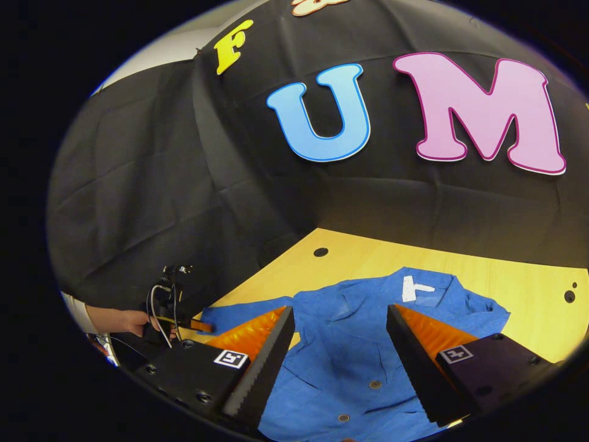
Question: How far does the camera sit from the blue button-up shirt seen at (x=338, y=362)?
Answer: 27.8 cm

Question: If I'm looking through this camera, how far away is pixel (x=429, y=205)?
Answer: 41.8 cm

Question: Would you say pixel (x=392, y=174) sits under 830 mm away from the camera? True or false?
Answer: true

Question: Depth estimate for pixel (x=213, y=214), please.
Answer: 83.2 cm

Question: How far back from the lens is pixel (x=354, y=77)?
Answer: 33.4 cm

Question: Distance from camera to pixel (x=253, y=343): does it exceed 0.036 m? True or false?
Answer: true

